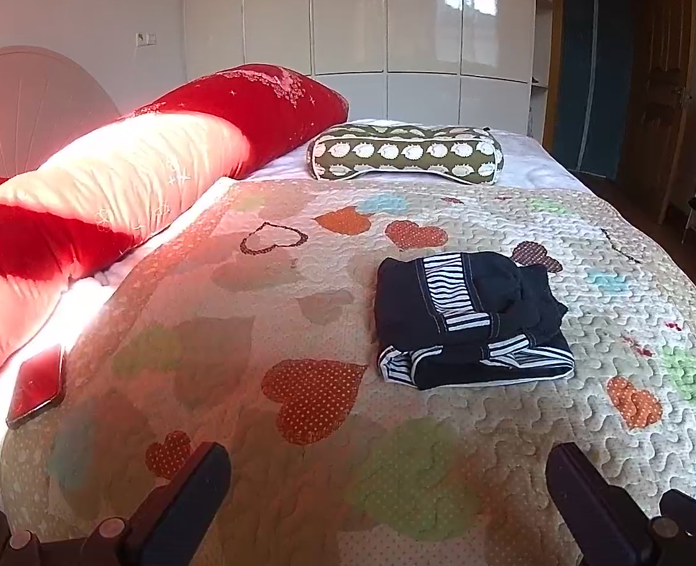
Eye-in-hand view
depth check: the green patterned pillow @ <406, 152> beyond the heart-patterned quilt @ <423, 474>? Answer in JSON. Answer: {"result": true}
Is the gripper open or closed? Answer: The gripper is open, with its two fingers spread wide apart.
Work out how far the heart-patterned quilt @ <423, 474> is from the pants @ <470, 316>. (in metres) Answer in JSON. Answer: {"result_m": 0.125}
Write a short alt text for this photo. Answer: A folded dark garment with striped trim lies on a heart-patterned quilt in a sunlit bedroom.
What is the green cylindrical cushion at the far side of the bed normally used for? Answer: Supporting the head or neck
